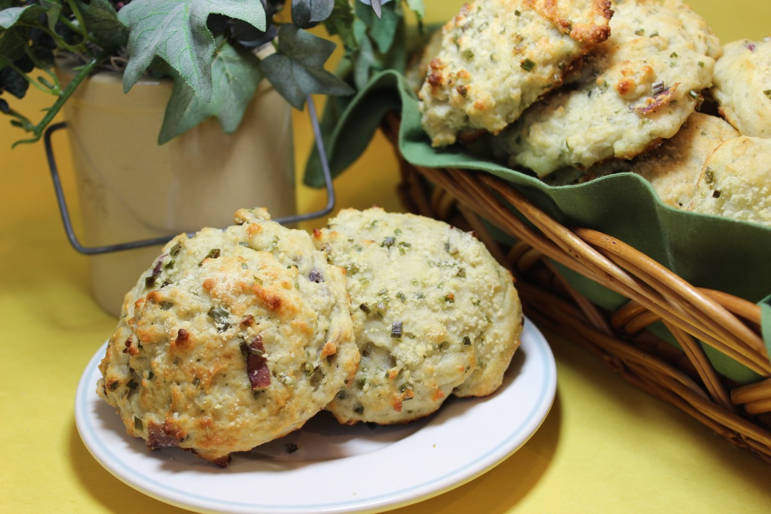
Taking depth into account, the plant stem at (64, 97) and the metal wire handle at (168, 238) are 0.079 meters apart.
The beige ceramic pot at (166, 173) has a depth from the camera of 0.514 meters.
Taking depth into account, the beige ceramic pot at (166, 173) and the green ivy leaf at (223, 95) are 0.046 meters apart.
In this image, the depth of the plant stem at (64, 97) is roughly 0.491 meters.
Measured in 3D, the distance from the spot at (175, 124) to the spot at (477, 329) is 0.163 meters.
